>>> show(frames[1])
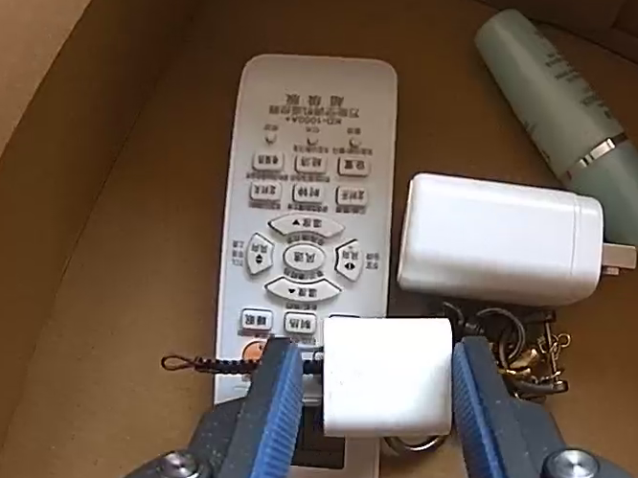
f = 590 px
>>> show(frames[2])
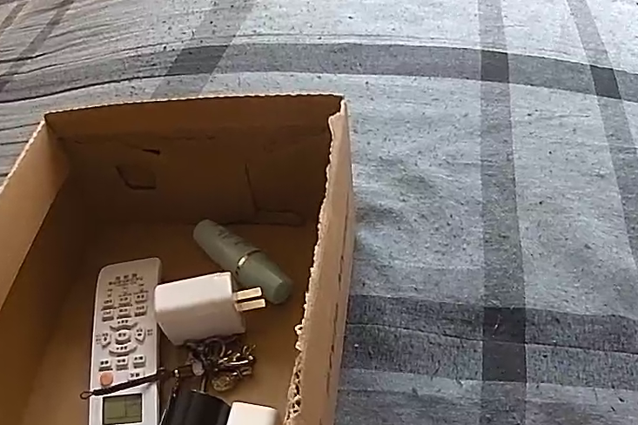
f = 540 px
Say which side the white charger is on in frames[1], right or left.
right
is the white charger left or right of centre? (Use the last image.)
left
